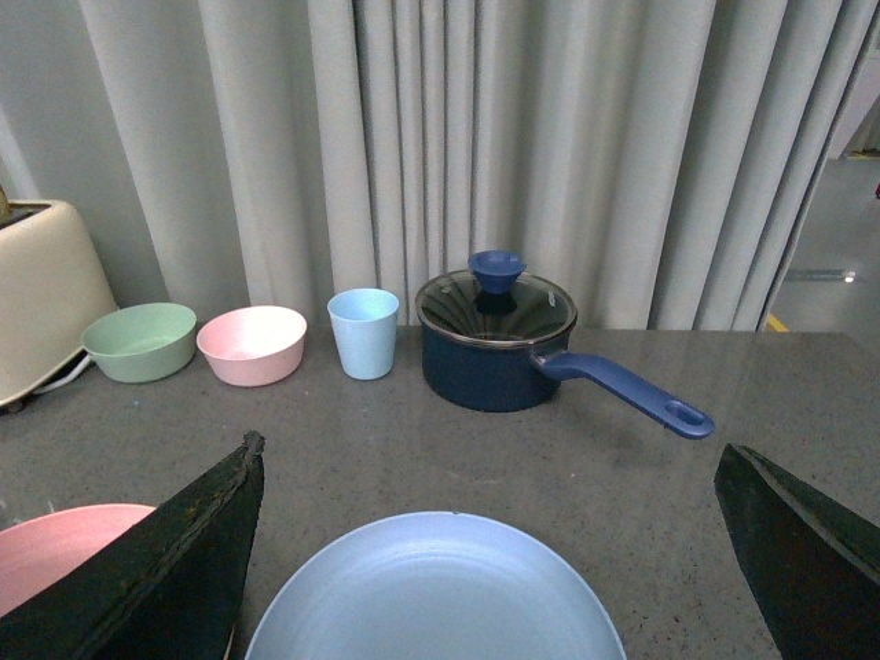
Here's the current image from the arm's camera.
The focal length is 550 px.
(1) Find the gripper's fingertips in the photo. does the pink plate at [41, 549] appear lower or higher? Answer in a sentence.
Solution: In the photo, the pink plate at [41, 549] appears lower than the gripper's fingertips.
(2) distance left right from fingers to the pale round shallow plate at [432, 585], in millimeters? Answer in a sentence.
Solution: The off-center distance of the pale round shallow plate at [432, 585] from the gripper centerline is 14 millimeters left.
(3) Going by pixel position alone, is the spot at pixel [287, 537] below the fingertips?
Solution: Yes.
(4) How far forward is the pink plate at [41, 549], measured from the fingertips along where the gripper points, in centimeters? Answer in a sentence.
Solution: Looking down the gripper's axis, the fingertips are behind the pink plate at [41, 549] by 17.4 centimeters.
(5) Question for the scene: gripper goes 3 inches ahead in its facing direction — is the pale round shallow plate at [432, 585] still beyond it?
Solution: Yes.
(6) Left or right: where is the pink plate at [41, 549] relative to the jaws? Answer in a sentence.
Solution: Relative to the gripper, the pink plate at [41, 549] is on the left.
